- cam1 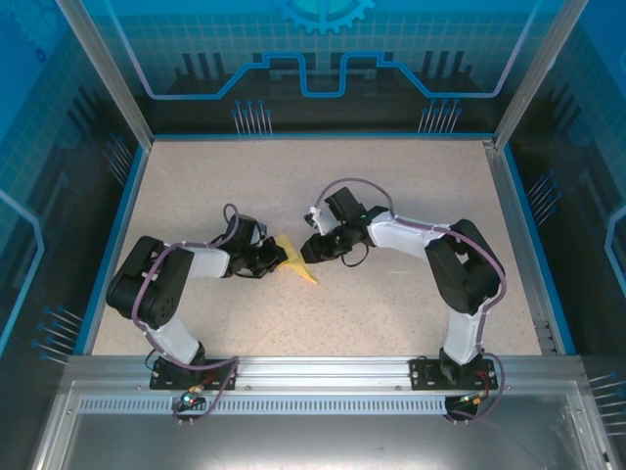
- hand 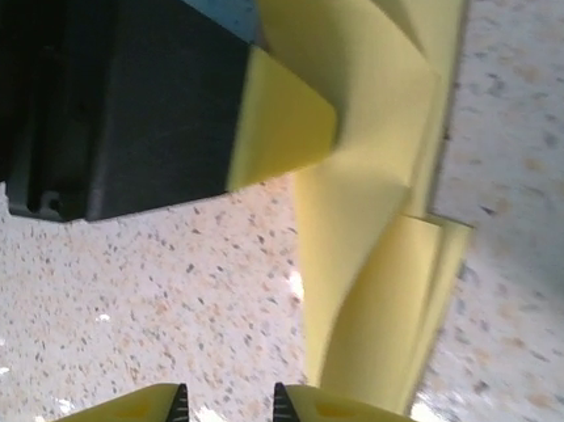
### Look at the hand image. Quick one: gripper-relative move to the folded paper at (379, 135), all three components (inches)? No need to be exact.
2 inches right, then 1 inch up, then 3 inches forward

